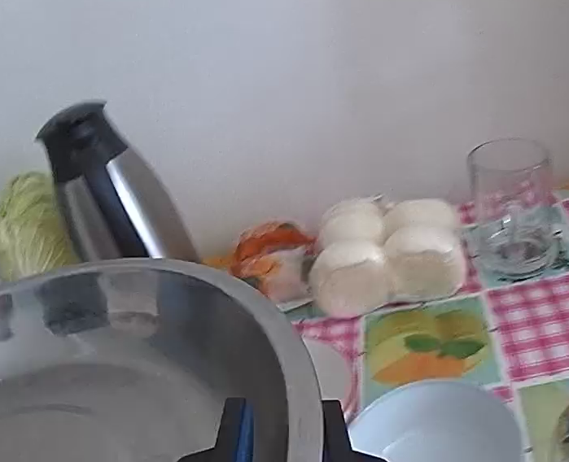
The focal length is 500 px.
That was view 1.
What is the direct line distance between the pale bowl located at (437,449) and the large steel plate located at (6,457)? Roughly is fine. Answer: 258 mm
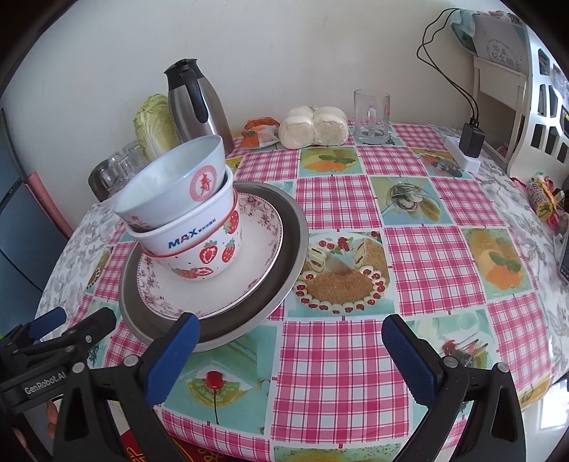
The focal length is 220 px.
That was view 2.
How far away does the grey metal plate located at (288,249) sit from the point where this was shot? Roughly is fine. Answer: 205 mm
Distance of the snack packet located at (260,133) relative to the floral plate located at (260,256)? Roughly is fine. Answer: 349 mm
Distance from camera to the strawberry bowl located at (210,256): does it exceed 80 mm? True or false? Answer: True
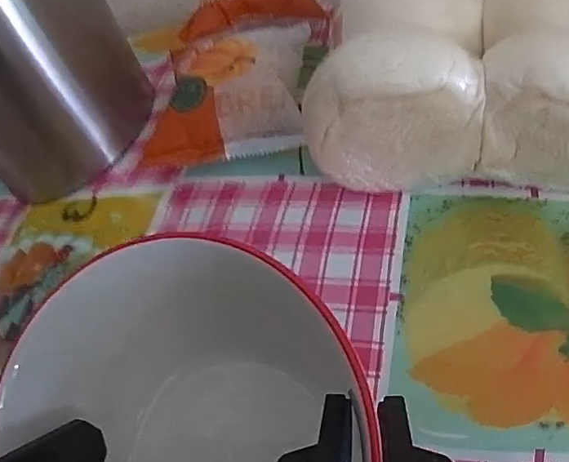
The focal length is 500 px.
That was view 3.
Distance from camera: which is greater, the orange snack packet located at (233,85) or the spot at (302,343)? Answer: The orange snack packet located at (233,85)
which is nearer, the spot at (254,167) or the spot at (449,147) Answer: The spot at (449,147)
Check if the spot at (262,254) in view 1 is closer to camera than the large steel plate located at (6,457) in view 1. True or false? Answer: False
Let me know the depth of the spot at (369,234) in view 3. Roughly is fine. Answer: 218 mm
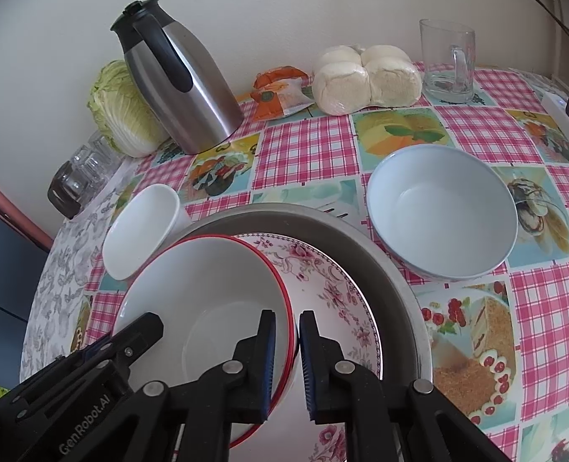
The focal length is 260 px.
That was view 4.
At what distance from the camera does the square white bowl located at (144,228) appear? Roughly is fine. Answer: 287 mm
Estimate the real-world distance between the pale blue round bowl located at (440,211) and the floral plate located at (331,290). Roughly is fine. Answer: 111 mm
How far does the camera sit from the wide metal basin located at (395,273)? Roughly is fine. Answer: 130 mm
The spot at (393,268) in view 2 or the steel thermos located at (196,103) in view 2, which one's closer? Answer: The spot at (393,268) in view 2
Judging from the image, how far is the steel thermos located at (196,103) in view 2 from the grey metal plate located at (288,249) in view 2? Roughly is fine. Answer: 364 mm
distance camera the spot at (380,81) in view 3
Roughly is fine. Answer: 178 mm
